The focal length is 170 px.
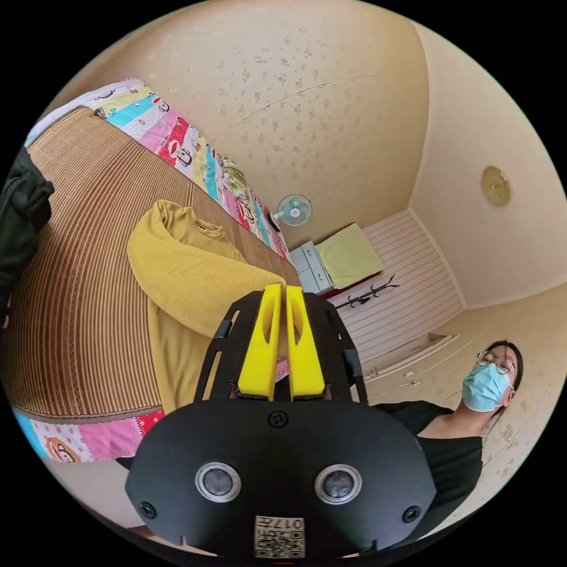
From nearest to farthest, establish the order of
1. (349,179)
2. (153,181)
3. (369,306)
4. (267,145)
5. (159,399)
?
(159,399), (153,181), (267,145), (349,179), (369,306)

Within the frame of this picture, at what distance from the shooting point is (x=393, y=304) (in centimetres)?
282.1

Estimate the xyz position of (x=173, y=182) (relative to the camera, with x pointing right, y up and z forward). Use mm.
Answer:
(-548, 515, 594)

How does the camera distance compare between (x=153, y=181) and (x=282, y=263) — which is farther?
(x=282, y=263)

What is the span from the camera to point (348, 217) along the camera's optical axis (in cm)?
271.7

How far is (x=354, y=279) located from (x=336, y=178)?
67.64 inches

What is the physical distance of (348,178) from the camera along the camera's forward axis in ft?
6.26

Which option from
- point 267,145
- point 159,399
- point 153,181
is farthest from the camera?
point 267,145

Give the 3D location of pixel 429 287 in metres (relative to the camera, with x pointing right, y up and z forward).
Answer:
(2.769, 0.032, 2.543)

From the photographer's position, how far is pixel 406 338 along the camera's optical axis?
2.65 m

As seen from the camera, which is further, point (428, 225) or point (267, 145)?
point (428, 225)

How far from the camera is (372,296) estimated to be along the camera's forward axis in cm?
298.6

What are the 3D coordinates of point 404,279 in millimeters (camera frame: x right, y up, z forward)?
(2290, 203, 2759)

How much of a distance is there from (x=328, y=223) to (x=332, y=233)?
332mm

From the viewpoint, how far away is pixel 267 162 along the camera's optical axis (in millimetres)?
1500

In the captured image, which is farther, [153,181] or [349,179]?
[349,179]

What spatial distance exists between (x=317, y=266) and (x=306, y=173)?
1577 millimetres

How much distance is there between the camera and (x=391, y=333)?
109.83 inches

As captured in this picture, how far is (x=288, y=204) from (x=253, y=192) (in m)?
0.45

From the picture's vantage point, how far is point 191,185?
28.80 inches

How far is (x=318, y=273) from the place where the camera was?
2.89m

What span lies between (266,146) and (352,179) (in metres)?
1.28

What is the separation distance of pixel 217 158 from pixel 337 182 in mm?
1568
